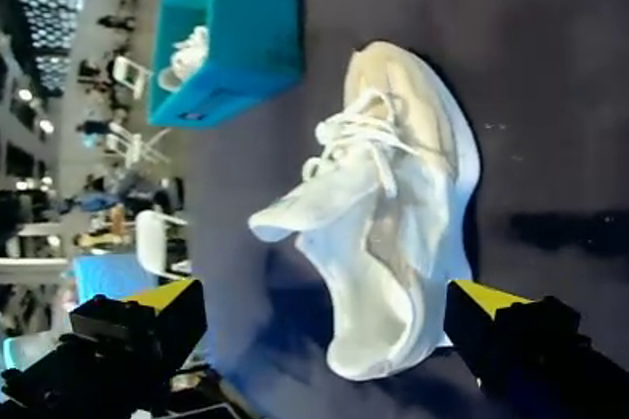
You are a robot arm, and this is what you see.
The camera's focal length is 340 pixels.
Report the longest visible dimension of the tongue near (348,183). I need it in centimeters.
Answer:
9.2 cm
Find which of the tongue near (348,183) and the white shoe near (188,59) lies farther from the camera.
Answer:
the white shoe
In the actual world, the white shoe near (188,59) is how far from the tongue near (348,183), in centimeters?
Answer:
44.2 cm
